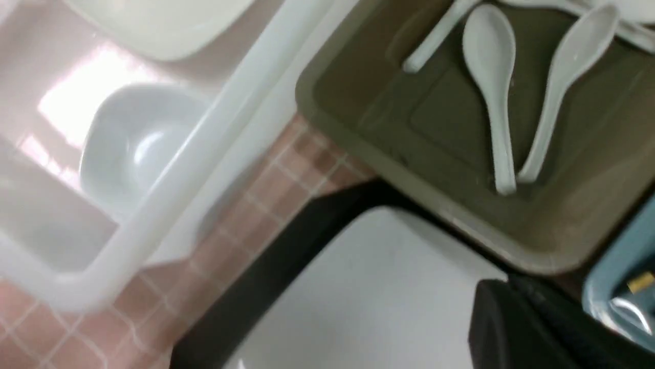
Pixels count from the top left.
(1) Checking: how far is the surface at column 114, row 63 from my camera right now?
Solution: 453 millimeters
(2) What's farther from the viewpoint: the surface at column 590, row 247 or the plate at column 384, row 287?
Solution: The plate at column 384, row 287
(3) Report the depth value at the surface at column 390, row 127.
Solution: 381 millimeters
(4) closer one? the surface at column 451, row 261 / the surface at column 137, row 246
Solution: The surface at column 137, row 246
(5) Would the surface at column 321, row 66 be more than 200 millimeters from the camera in this shot?
Solution: Yes
(6) What is the direct line distance between the surface at column 114, row 63 and the plate at column 384, row 287?
Solution: 334 millimeters
(7) Let me check the distance from the surface at column 390, row 127 to the surface at column 590, row 247.
Solution: 176 millimeters
(8) distance from camera to the surface at column 483, row 343?
Solution: 94 millimeters
